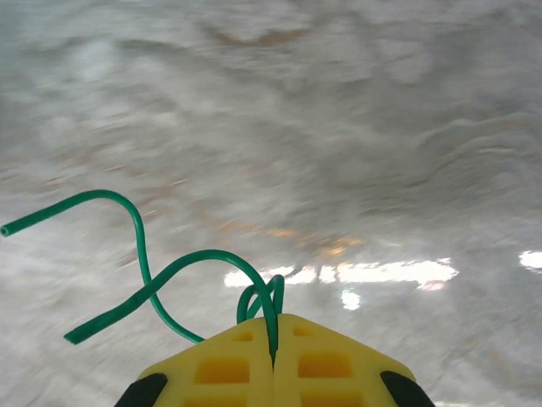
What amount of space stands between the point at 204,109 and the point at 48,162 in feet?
0.325

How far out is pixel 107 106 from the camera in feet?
0.493

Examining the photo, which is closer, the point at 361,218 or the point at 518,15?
the point at 518,15

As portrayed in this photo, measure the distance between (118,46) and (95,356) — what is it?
184 millimetres

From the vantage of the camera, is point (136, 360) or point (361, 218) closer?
point (361, 218)

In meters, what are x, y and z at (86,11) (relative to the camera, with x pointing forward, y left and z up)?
(0.139, 0.076, 0.079)

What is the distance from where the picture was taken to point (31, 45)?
0.155 meters

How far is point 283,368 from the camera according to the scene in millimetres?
65

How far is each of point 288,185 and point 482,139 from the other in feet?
0.217

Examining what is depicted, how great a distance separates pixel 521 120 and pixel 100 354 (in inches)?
9.59

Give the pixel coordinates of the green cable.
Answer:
(207, 254)

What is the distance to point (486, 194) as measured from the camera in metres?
0.109

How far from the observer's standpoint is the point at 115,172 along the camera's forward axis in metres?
0.160

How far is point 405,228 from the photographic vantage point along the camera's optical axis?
122 millimetres

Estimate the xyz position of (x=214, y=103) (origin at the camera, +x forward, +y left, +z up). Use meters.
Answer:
(0.132, 0.022, 0.039)

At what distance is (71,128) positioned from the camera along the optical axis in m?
0.162

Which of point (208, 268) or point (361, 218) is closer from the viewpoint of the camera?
point (361, 218)

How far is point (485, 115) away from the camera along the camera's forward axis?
0.103 m
